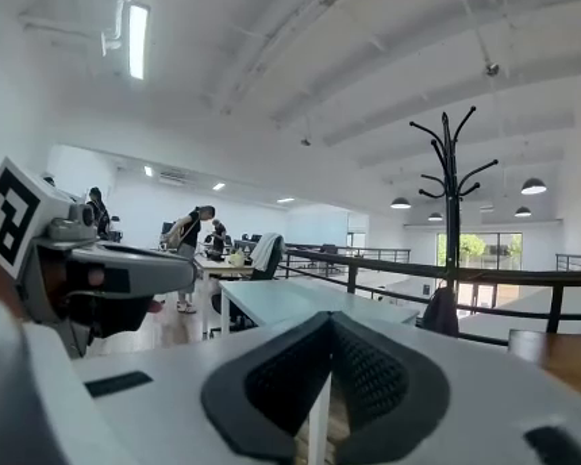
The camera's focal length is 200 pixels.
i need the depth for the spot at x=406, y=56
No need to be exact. Approximately 1.8 m.
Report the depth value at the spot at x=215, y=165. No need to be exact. Approximately 4.1 m.
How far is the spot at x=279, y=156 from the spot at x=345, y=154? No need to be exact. Approximately 2.0 m.
